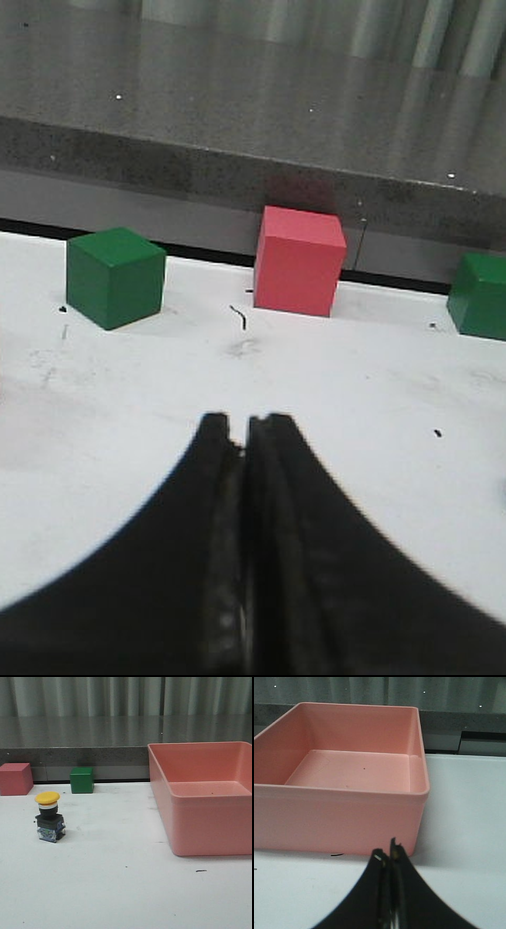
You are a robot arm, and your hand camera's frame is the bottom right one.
(1) how far is the table seen at (296, 887) from point (363, 765) in real life
Options: 0.120 m | 0.078 m | 0.186 m | 0.287 m
Solution: 0.287 m
(2) How far does point (460, 836) sit from point (495, 724)?
Options: 0.550 m | 0.294 m | 1.028 m | 0.157 m
Solution: 0.294 m
(3) Compute the depth of point (444, 868) in camera coordinates.
Options: 0.454 m | 0.212 m | 0.144 m | 0.310 m
Solution: 0.310 m
(4) Tell me how far into the scene the table seen at (296, 887) sits, measured from the camera.
Options: 0.140 m | 0.288 m
Solution: 0.288 m
(5) Guess how far point (356, 908) is from the lens.
Options: 0.071 m | 0.116 m
Solution: 0.071 m
